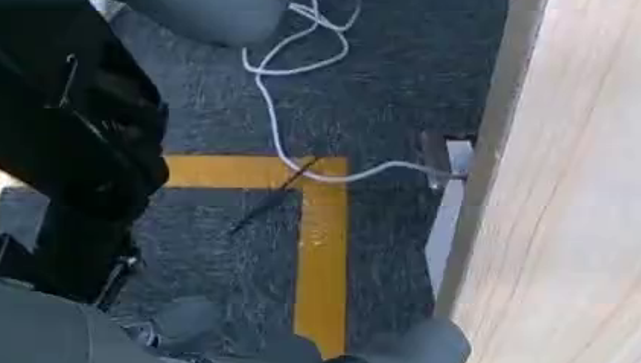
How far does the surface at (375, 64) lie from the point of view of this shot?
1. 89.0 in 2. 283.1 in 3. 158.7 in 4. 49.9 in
4
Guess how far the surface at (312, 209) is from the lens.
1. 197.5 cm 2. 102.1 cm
2
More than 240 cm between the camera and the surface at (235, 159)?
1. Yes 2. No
2
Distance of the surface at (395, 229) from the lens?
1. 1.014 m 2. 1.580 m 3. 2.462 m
1
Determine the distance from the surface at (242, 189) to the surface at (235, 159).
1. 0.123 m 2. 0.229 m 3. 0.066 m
3
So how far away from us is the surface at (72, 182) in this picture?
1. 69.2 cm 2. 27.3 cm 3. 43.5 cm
3
